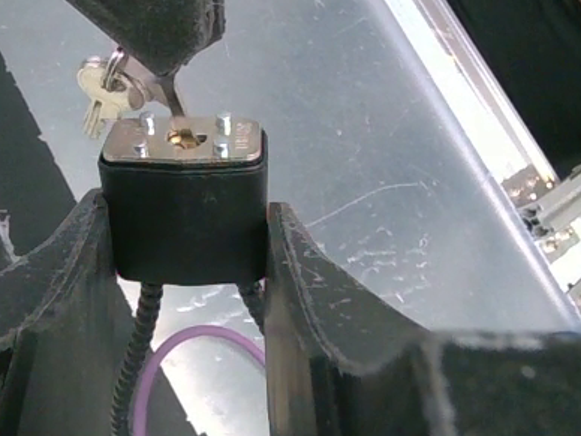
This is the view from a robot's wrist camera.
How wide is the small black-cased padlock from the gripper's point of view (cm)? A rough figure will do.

3

